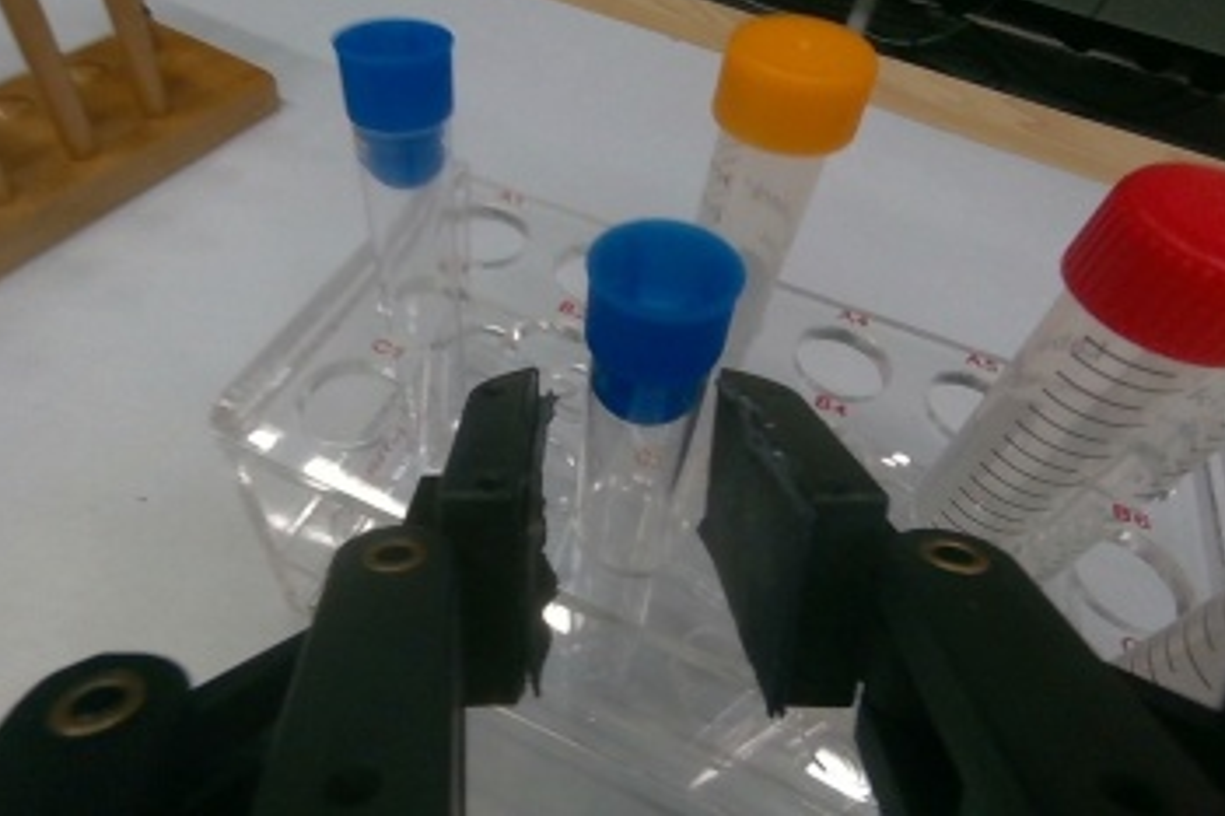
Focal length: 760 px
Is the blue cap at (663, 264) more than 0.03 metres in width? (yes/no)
no
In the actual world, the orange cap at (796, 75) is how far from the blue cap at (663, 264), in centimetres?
4.9 centimetres
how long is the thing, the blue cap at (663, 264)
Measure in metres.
0.018 metres
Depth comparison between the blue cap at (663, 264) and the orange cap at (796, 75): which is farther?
the orange cap
